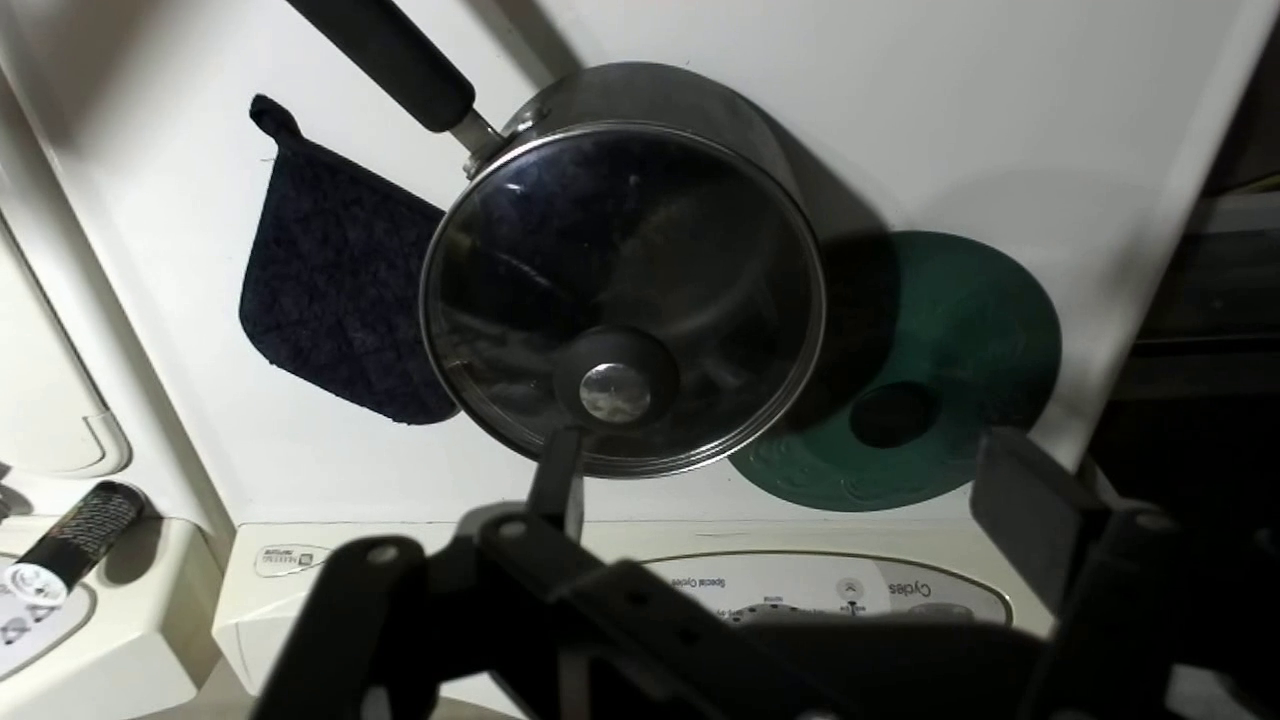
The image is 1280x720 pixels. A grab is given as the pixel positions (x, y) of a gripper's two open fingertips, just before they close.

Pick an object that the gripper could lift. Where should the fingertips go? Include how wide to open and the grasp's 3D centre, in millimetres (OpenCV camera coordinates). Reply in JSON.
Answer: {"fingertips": [[530, 355], [701, 352]], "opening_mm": 75, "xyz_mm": [-12, -5, 322]}

